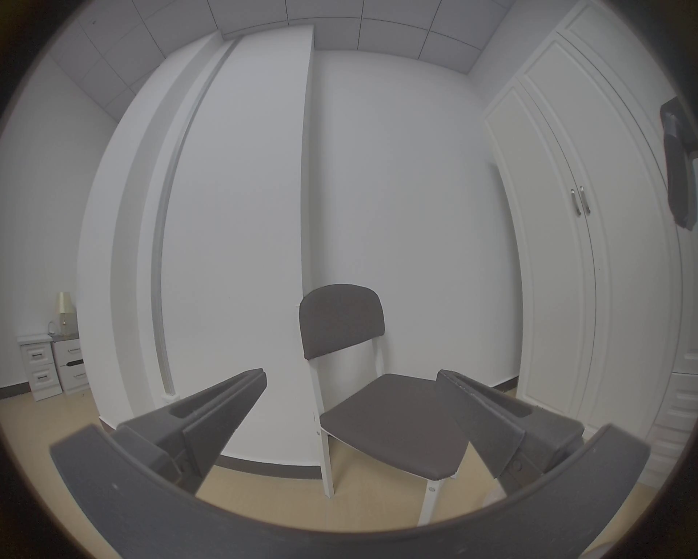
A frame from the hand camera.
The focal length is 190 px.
The spot at [437, 436] is at a depth of 32.2 centimetres.
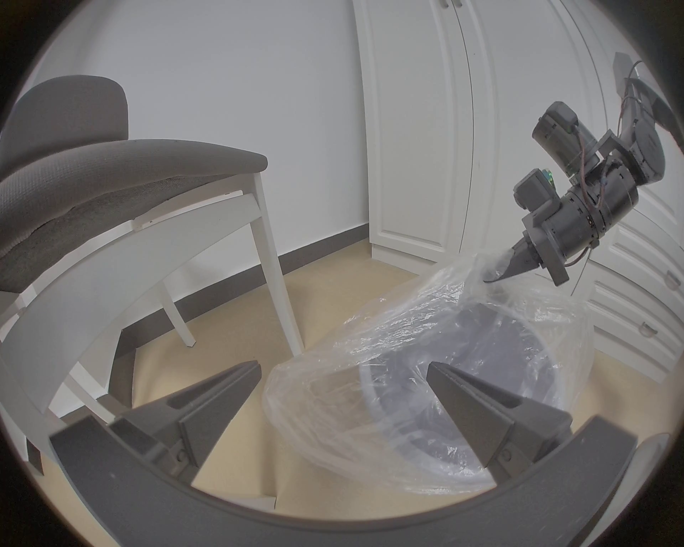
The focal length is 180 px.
The spot at [211, 168] is at a depth of 11.9 centimetres.
